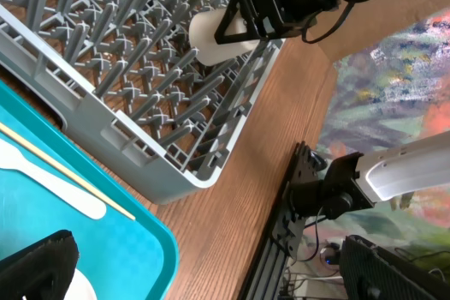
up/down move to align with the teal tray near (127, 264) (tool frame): 20 cm down
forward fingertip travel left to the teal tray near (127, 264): 17 cm
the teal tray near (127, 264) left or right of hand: left
